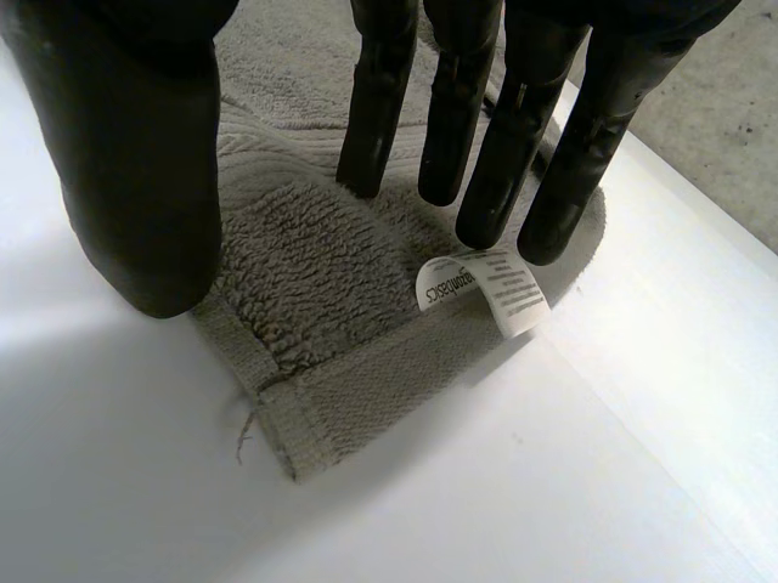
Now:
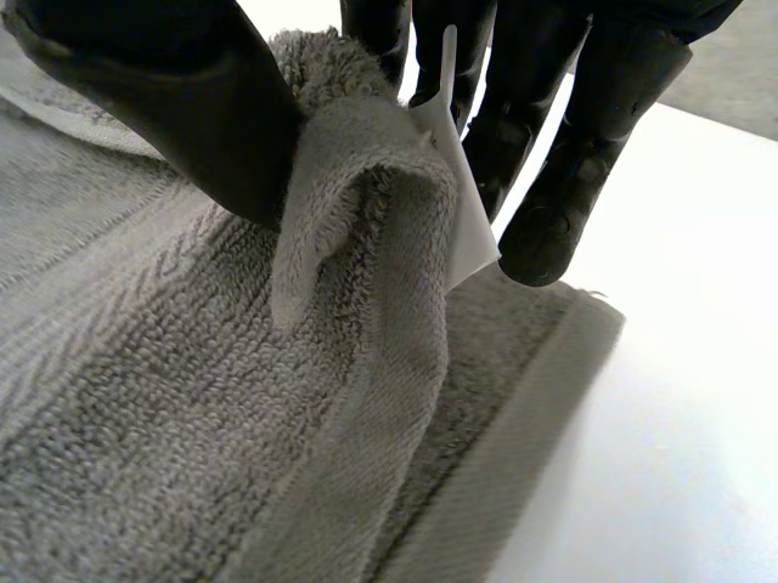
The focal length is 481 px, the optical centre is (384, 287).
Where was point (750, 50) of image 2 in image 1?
out of view
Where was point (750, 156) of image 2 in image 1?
out of view
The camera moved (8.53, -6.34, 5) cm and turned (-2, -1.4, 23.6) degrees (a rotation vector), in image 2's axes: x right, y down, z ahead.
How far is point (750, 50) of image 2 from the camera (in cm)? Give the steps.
Same point in image 1: out of view, so can't triangulate
Depth ≈ 44.0 cm
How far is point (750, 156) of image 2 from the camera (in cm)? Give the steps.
Same point in image 1: out of view, so can't triangulate
Depth ≈ 41.6 cm
